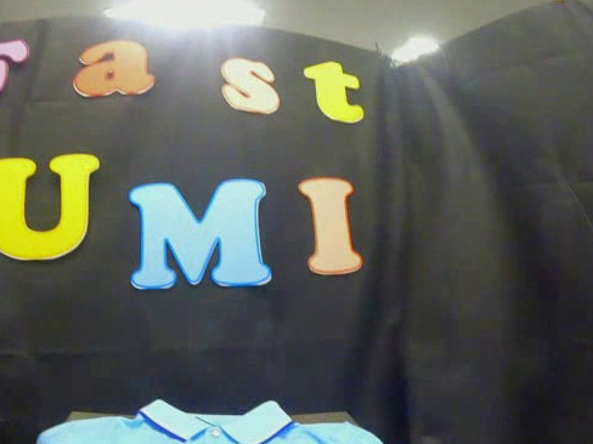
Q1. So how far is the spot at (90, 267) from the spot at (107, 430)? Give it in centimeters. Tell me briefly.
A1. The distance is about 65 centimeters.

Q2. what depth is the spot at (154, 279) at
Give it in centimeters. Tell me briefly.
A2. 93 centimeters.

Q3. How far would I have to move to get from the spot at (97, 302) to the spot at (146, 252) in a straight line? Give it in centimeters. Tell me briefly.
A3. Approximately 19 centimeters.

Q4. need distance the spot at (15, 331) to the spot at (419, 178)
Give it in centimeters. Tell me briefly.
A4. approx 122 centimeters

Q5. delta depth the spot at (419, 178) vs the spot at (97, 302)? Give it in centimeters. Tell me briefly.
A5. Roughly 31 centimeters.

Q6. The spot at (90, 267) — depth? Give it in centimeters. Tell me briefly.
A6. I'd say 88 centimeters.

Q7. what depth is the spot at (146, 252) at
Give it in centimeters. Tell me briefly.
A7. Approximately 94 centimeters.

